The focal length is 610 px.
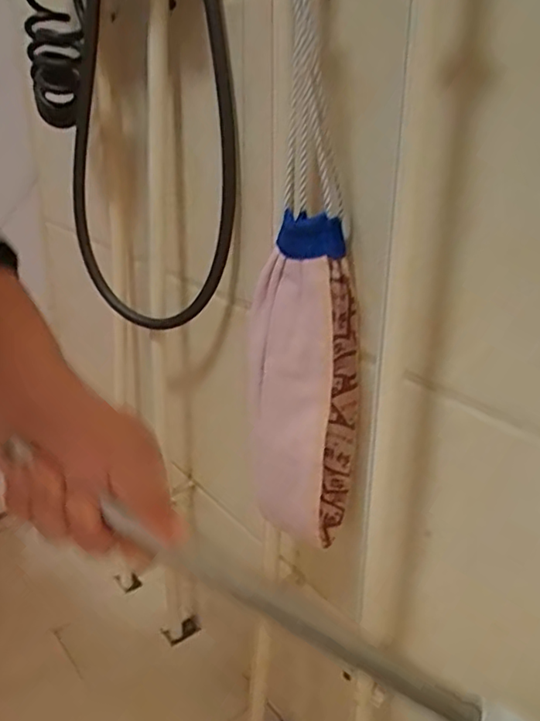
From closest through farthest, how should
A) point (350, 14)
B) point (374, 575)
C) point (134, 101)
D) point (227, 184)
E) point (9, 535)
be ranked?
1. point (350, 14)
2. point (374, 575)
3. point (227, 184)
4. point (134, 101)
5. point (9, 535)

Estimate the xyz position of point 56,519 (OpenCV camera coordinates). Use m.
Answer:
(-0.111, 0.082, 0.315)

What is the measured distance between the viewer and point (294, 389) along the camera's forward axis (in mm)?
506

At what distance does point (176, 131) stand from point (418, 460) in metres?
0.46

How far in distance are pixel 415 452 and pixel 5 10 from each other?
1.02 m

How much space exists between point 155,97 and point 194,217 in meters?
0.14

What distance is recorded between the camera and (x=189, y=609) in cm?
99.9

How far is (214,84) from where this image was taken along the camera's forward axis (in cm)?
60.7

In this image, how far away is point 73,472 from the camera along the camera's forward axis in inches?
12.15

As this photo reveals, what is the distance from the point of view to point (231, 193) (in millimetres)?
627

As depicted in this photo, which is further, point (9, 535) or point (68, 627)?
point (9, 535)

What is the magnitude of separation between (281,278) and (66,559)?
2.766 feet

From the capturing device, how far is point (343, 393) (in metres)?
0.56

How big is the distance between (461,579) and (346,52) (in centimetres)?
44.4

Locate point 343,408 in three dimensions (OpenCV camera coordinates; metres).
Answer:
(0.068, 0.044, 0.566)

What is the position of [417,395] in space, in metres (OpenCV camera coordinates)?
(0.120, 0.029, 0.498)

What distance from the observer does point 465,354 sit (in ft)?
1.64

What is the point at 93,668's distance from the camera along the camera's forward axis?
37.51 inches

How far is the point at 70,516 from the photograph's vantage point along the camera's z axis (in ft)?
1.03

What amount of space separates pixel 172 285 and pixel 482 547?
0.47 metres

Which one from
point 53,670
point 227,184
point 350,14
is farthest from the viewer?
point 53,670

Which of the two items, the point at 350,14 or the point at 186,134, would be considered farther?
the point at 186,134

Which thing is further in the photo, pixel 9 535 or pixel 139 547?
pixel 9 535
